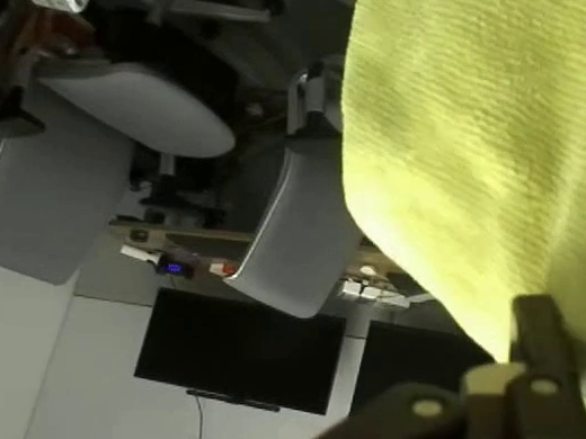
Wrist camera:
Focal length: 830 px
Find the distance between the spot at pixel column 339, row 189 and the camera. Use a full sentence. The distance from the camera to the spot at pixel column 339, row 189 is 98.7 in.
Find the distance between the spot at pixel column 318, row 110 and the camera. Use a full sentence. The distance from the camera to the spot at pixel column 318, row 110 is 91.0 in.
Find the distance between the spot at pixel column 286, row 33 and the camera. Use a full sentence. The distance from the camera to the spot at pixel column 286, row 33 is 127.3 in.
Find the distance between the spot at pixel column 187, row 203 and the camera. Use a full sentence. The distance from the camera to the spot at pixel column 187, row 203 is 141.9 in.
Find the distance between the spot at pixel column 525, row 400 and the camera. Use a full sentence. The distance from the camera to the spot at pixel column 525, row 400 is 4.7 in.
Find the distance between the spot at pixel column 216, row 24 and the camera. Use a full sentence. The distance from the camera to the spot at pixel column 216, row 24 is 130.0 in.
